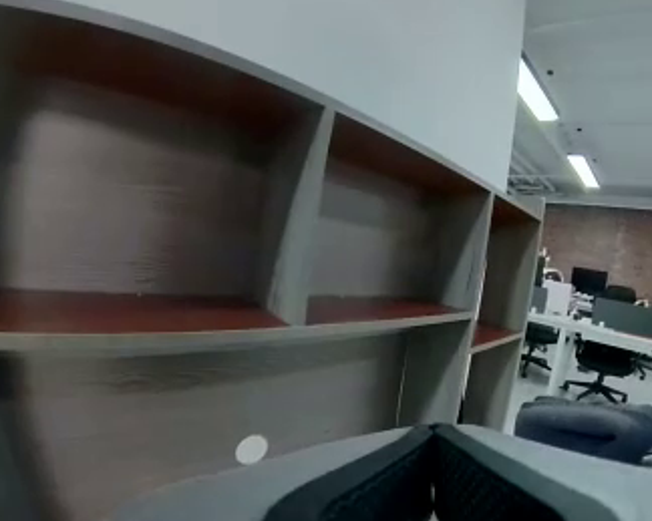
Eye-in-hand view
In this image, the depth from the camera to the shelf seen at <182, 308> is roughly 30.5 centimeters.
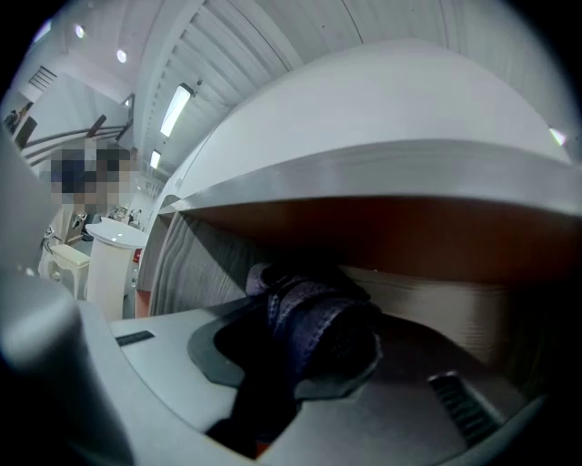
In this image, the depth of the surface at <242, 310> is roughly 7.5 centimeters.
